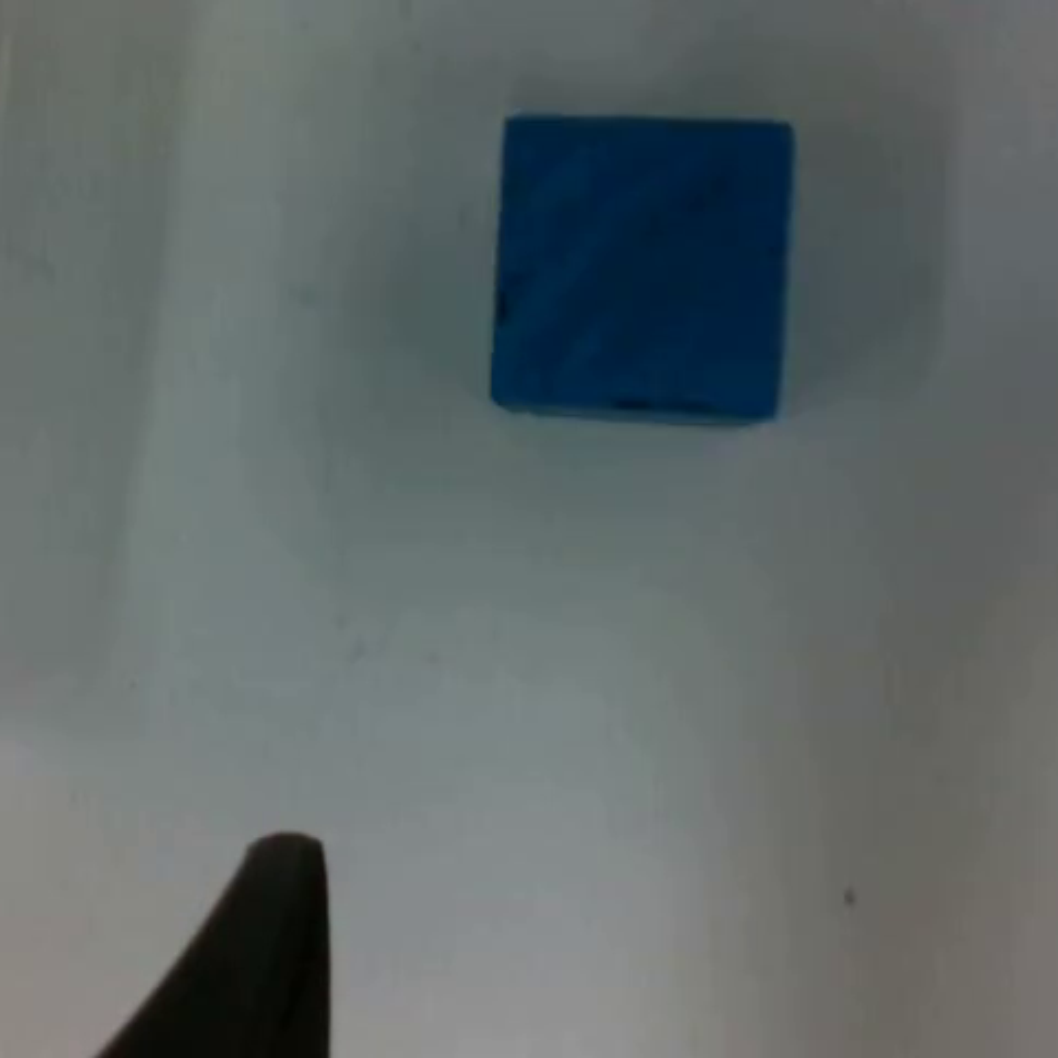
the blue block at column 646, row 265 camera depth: 23.4 cm
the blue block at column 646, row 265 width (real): 5.0 cm
